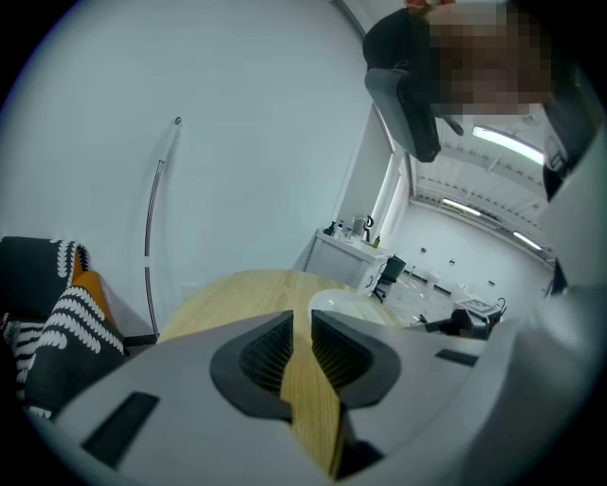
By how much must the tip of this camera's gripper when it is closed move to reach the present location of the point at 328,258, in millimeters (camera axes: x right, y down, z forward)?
(162, 63, 907)

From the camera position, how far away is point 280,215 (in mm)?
812

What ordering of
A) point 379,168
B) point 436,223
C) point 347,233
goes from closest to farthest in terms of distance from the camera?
point 347,233 → point 379,168 → point 436,223

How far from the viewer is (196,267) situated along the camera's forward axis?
58.7 centimetres

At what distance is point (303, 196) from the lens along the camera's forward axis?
877 millimetres

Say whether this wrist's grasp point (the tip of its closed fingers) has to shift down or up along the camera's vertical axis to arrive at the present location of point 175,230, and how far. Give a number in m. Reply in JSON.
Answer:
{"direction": "up", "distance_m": 0.104}

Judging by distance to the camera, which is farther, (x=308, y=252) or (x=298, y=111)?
(x=308, y=252)

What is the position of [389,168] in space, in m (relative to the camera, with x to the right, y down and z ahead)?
(1.315, -1.158, 1.910)

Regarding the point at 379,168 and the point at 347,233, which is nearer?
the point at 347,233

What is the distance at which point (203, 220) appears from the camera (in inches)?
21.28

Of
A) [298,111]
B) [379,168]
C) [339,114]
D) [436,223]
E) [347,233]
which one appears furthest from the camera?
[436,223]

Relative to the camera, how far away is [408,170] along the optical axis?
2.391 metres

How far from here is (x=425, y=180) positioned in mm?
2607

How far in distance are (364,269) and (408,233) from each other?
3.954m

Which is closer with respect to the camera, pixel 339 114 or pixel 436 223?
pixel 339 114

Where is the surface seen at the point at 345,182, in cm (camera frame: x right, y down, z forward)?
(33.8, -49.7, 111.8)

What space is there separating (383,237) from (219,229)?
10.117 feet

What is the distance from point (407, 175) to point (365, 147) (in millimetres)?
2038

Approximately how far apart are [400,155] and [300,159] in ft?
6.767

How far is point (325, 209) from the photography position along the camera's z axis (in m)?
1.070

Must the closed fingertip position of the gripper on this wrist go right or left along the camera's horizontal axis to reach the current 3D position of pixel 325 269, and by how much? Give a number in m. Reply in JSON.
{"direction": "right", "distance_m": 0.144}

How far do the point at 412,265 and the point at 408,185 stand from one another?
237.1 cm

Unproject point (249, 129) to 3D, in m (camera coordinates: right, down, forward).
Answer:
(-0.240, -0.493, 0.508)

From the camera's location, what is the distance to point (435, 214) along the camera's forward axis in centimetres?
323.0

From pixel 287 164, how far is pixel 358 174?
910 mm

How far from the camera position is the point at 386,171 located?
1.850 meters

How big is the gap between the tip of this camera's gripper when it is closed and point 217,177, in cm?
63.6
